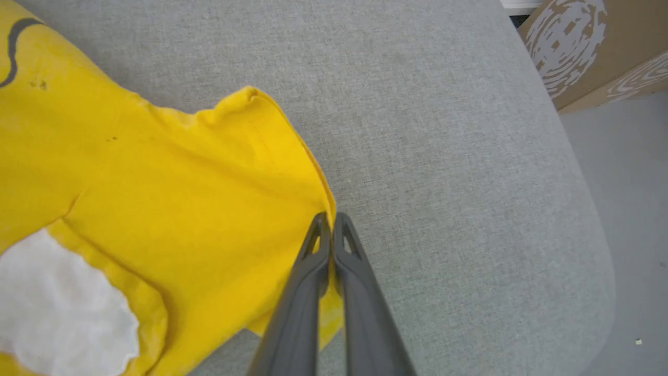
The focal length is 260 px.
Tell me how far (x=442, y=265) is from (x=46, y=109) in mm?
209

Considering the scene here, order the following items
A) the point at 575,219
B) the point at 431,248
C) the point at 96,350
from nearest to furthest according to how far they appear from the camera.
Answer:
1. the point at 96,350
2. the point at 431,248
3. the point at 575,219

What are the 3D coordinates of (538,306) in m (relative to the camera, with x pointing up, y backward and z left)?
(-0.073, -0.152, -0.125)

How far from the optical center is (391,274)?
0.14m

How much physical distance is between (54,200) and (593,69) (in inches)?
32.25

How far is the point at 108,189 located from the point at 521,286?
0.742 feet

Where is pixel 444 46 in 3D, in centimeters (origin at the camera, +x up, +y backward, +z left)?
(10.1, -18.4, -8.1)

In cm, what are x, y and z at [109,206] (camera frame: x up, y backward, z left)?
(-0.9, -11.2, 9.9)

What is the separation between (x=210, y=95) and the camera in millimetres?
143

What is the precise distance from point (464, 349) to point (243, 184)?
0.15 metres

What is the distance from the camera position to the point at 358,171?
147 millimetres

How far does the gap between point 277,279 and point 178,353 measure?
51mm

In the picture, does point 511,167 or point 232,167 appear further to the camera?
point 511,167

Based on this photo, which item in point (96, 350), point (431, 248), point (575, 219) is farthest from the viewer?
point (575, 219)

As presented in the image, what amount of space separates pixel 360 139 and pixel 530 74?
0.16 meters

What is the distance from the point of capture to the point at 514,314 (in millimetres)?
148

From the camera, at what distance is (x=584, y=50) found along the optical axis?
51.4 centimetres

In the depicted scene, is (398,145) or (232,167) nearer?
(232,167)

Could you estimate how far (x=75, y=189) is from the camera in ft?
0.36

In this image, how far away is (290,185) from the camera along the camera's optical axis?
12.0 centimetres

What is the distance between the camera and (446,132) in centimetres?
16.4

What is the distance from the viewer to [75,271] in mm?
101
